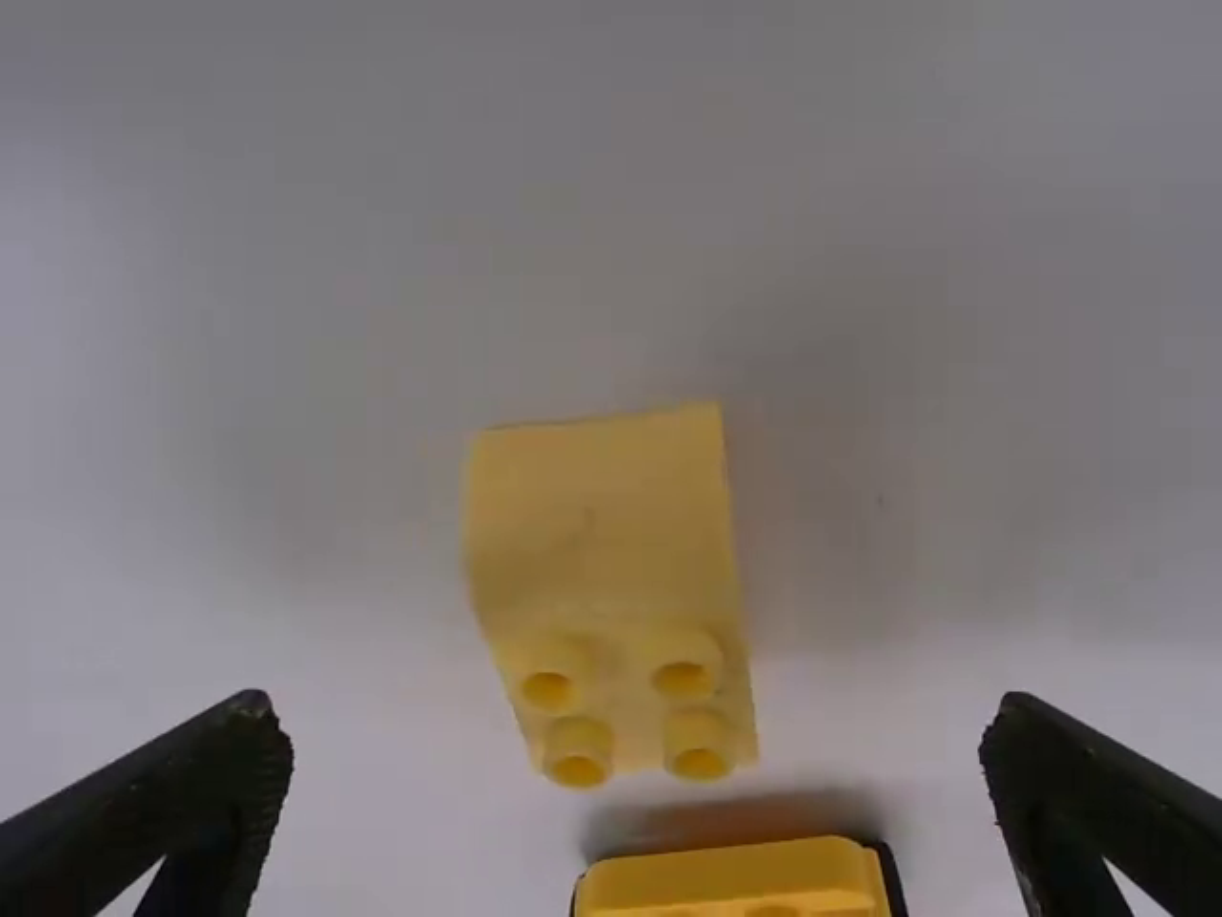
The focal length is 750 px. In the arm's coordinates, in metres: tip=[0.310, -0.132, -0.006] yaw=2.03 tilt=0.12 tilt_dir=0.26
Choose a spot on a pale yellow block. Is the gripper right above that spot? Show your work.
Pale yellow block: pixel (602, 543)
Spot straight below the gripper: (631, 713)
Offset right in the image ≈ -0.003 m
Offset up in the image ≈ 0.027 m
Image right, in the arm's axes = (cos(yaw), sin(yaw)) = (cos(2.03), sin(2.03)) = (-0.443, 0.896)
Image up, in the arm's axes = (-sin(yaw), cos(yaw)) = (-0.896, -0.443)
Move = offset right · image right + offset up · image up = -0.003 · (-0.443, 0.896) + 0.027 · (-0.896, -0.443) = (-0.023, -0.015) m
Target = tip + move = (0.310, -0.132) + (-0.023, -0.015) = (0.287, -0.147) m
Length of the move = √((-0.023)² + (-0.015)²) = 0.027 m
Lined up (within 0.02 m)? 0.027 ≥ 0.02, so no
